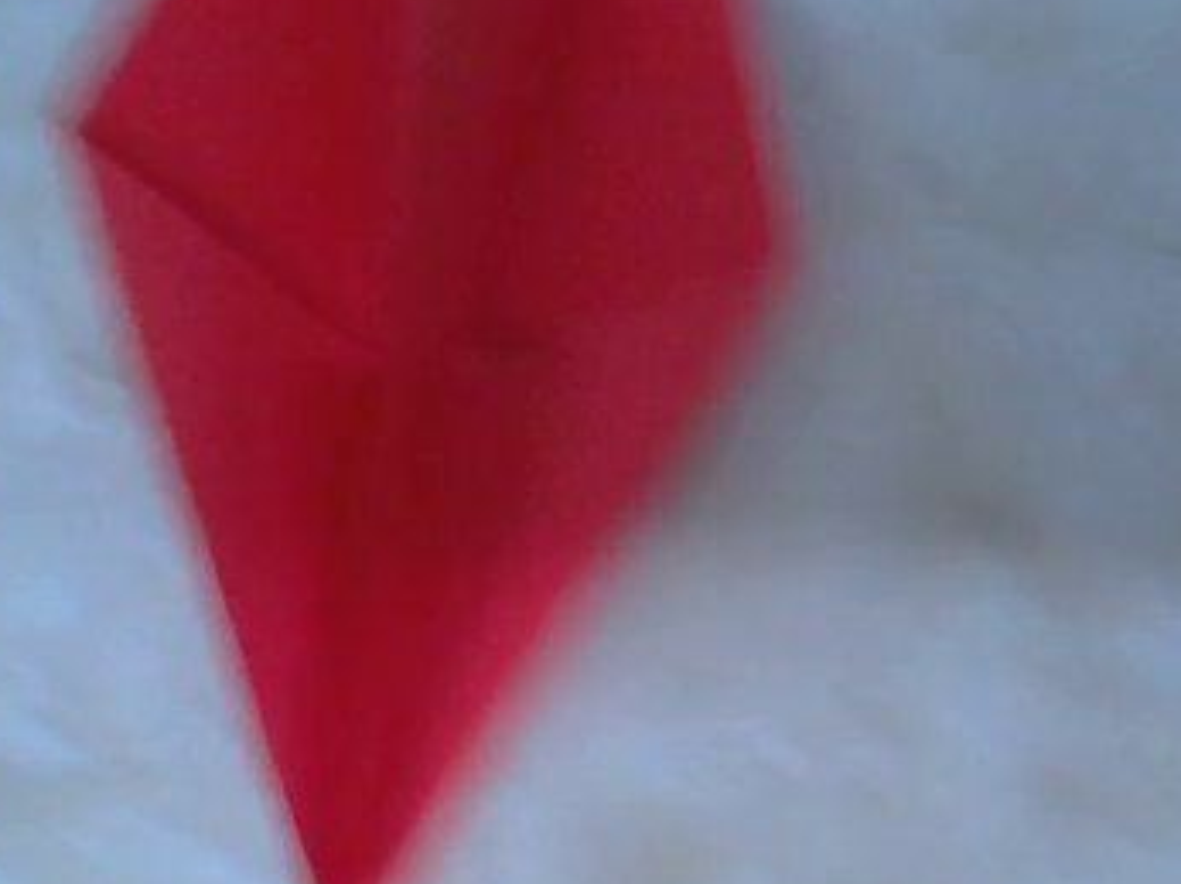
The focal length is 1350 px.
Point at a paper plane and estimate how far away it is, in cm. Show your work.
Pixel: (428, 295)
Edges: (155, 397), (769, 281)
Size in the image = √((769 − 155)² + (397 − 281)²) = 625 px
Actual size ≈ 10.3 cm
Depth = focal length × actual size ÷ size in the image = 1350 × 10.3 ÷ 625 = 22.2 cm
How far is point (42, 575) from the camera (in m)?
0.223
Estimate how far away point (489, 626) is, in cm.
22.2
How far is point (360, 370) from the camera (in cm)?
22.5
